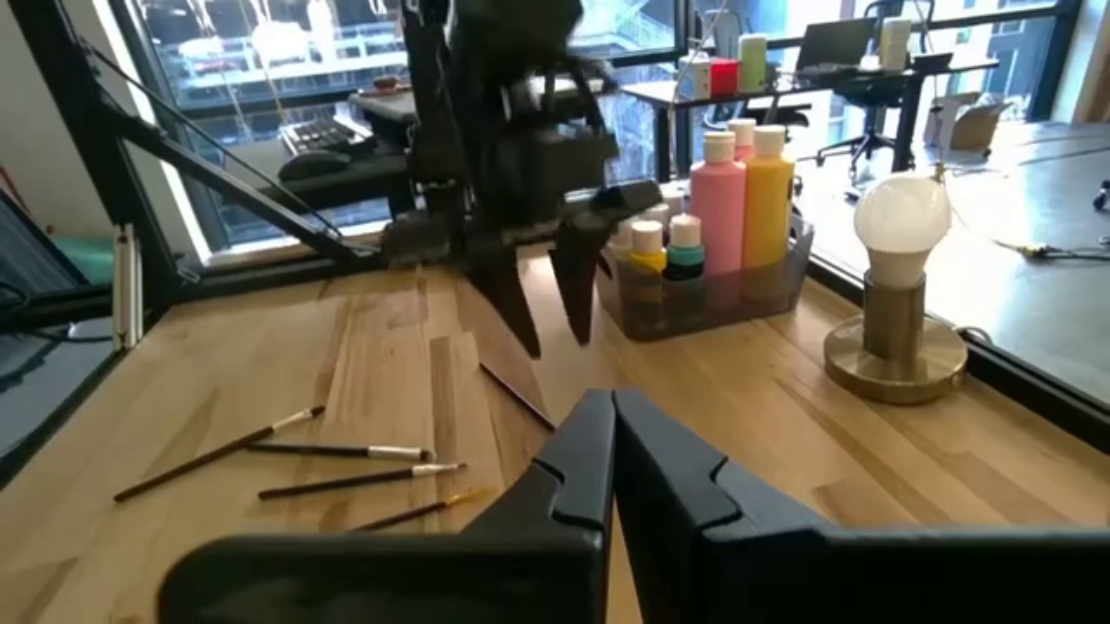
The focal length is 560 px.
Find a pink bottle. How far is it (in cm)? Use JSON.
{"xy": [718, 175], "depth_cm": 49.3}
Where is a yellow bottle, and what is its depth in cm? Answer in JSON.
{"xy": [769, 165], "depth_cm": 49.7}
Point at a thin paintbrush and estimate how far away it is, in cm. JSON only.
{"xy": [314, 413], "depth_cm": 46.0}
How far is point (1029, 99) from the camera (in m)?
3.98
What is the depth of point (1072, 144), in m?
3.69
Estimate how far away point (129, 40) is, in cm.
295.3
